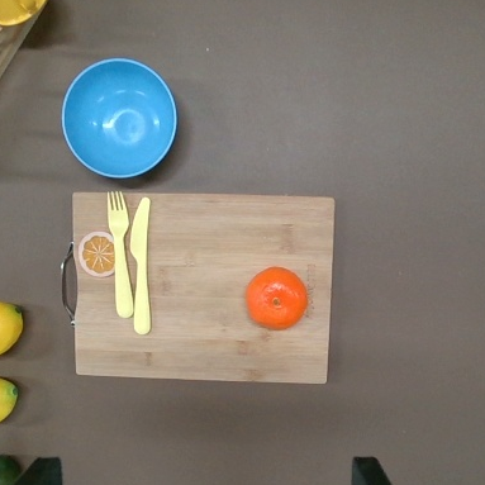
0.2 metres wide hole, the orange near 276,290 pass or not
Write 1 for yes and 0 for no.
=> 1
